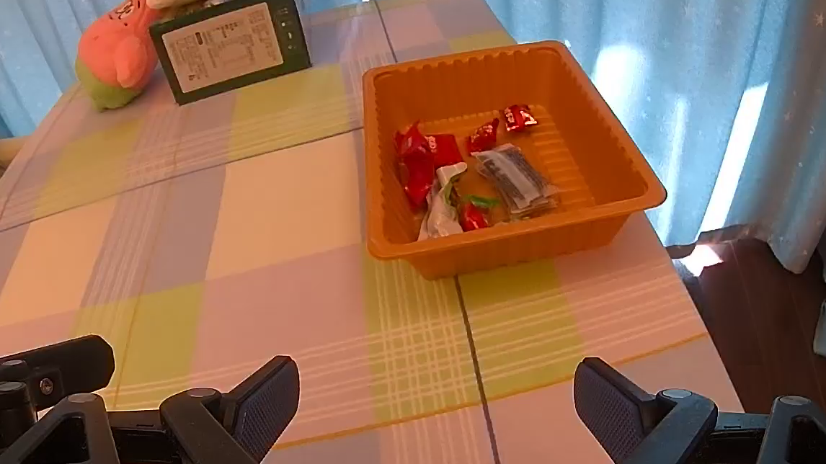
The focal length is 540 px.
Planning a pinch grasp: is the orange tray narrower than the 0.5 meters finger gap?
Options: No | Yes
Yes
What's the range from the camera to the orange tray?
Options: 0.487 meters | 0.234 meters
0.487 meters
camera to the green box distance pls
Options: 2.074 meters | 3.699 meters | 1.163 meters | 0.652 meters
0.652 meters
